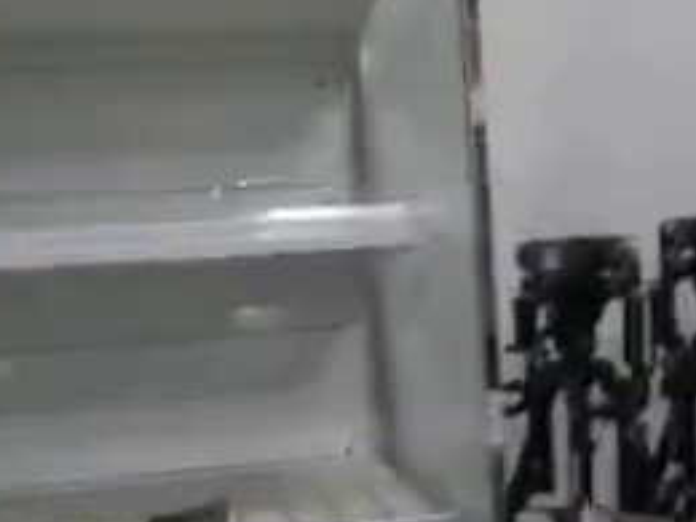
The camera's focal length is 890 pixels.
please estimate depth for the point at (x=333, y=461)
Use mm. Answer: 1359 millimetres
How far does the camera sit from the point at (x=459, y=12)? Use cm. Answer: 98.7 centimetres
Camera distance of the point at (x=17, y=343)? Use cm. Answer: 131.5 centimetres
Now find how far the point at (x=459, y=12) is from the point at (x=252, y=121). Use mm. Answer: 551 millimetres
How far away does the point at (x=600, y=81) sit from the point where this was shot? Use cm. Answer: 176.9 centimetres
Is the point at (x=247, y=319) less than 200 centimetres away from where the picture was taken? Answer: yes
